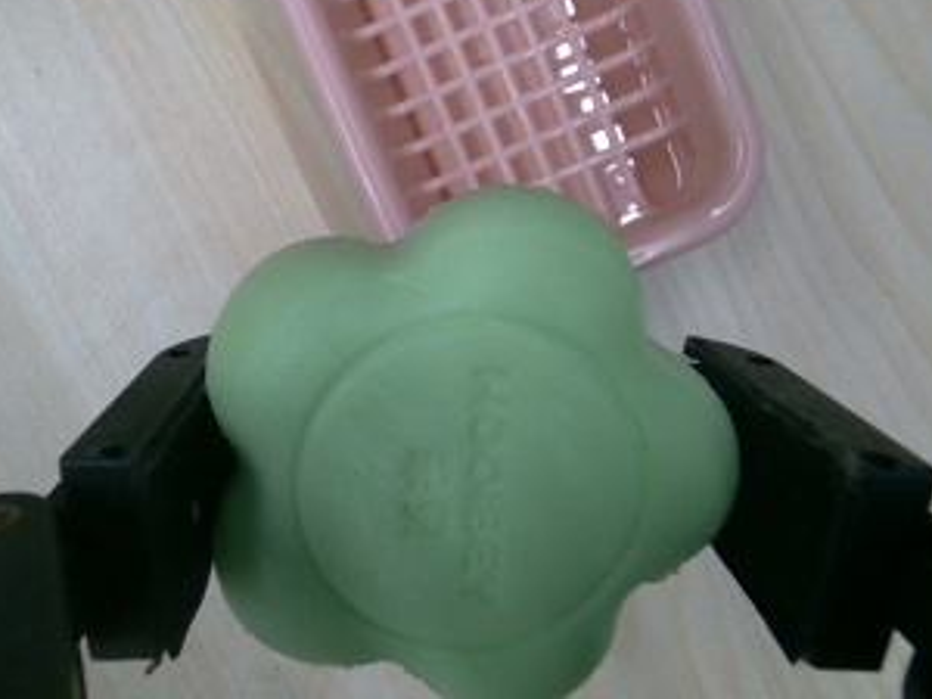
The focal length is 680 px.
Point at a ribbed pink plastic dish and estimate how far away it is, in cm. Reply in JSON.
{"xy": [517, 69], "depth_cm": 16.0}
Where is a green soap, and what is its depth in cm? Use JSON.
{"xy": [489, 473], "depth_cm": 6.0}
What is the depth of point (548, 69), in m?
0.160
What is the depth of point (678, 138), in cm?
15.6
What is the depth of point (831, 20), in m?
0.172
